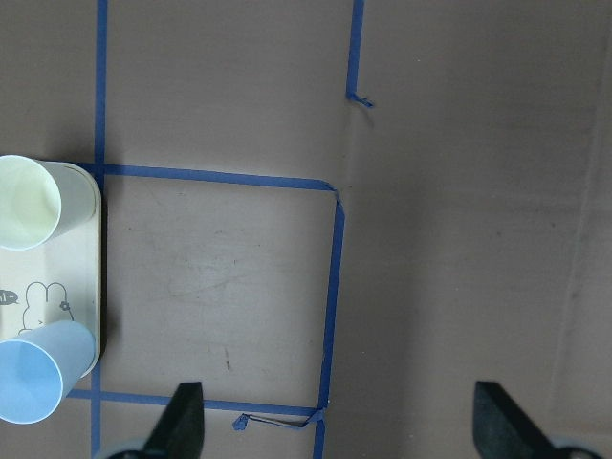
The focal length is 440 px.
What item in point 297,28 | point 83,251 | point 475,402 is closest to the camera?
point 475,402

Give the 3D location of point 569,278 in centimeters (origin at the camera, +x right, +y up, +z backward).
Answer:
(26.2, -4.8, -44.5)

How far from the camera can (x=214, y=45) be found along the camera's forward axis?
41.9 centimetres

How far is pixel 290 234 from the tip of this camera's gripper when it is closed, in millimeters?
289

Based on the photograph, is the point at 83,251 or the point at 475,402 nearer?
the point at 475,402

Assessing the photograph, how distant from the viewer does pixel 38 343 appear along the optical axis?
379 mm

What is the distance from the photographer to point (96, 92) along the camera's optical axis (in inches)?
16.79

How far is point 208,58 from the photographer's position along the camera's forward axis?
0.421m

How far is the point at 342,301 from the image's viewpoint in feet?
1.479

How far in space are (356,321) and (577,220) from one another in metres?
0.240

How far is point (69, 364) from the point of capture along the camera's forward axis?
15.50 inches

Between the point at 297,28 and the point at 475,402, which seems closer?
the point at 475,402

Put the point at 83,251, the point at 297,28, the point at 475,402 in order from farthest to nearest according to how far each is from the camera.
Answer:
the point at 83,251
the point at 297,28
the point at 475,402

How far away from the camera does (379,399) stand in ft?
1.526

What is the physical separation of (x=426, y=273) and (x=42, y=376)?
395 mm

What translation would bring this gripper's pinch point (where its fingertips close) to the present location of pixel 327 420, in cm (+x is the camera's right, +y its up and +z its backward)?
(0.8, -14.2, -30.9)

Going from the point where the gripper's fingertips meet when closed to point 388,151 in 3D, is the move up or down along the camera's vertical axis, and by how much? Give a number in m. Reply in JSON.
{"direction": "up", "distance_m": 0.135}

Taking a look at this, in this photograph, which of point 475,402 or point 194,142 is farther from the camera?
point 194,142

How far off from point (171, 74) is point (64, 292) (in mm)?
245

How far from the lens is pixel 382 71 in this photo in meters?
0.420

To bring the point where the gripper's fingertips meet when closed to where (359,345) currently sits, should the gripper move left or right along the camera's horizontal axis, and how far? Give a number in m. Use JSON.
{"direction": "right", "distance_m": 0.040}

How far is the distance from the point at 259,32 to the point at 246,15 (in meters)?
0.020

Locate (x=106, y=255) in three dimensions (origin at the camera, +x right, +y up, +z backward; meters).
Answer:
(-0.204, -0.025, -0.449)

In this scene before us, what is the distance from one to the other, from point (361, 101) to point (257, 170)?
0.120m

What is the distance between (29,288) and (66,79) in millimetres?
213

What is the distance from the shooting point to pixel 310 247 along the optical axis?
0.444 meters

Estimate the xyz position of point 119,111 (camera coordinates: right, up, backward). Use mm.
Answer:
(-183, 116, -429)
